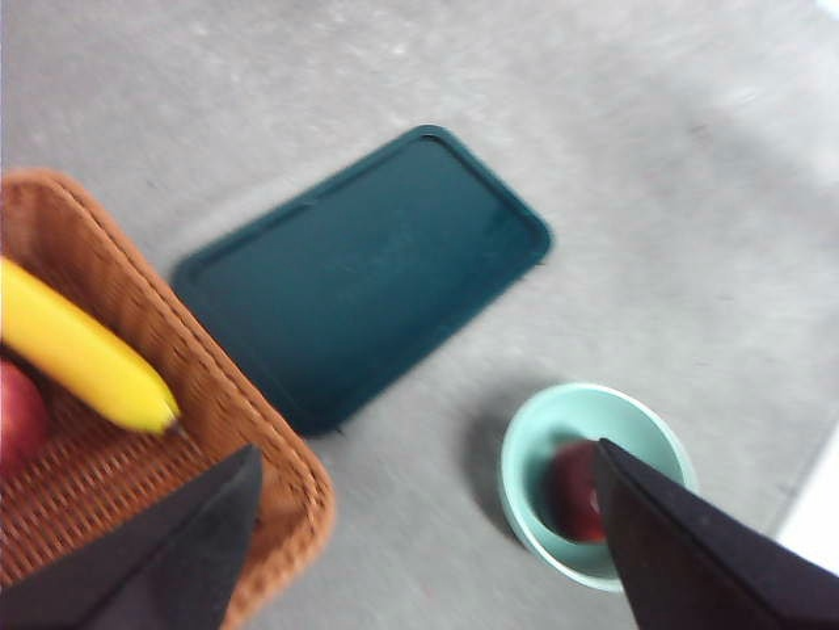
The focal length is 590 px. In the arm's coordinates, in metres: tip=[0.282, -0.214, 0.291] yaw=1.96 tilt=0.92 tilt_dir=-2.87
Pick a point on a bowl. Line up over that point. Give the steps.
Bowl: at (525, 446)
Spot straight below the gripper: (360, 607)
Error right in the image ≈ 0.105 m
Error up in the image ≈ 0.098 m
Image right, in the arm's axes = (cos(yaw), sin(yaw)) = (cos(1.96), sin(1.96)) = (-0.379, 0.925)
Image up, in the arm's axes = (-sin(yaw), cos(yaw)) = (-0.925, -0.379)
Move = error right × image right + error up × image up = 0.105 × (-0.379, 0.925) + 0.098 × (-0.925, -0.379) = (-0.130, 0.060) m
Target = tip + move = (0.282, -0.214) + (-0.130, 0.060) = (0.152, -0.154) m
Distance to move = √((-0.130)² + 0.060²) = 0.143 m
Lined up before the move (within 0.02 m)? 0.143 ≥ 0.02, so no
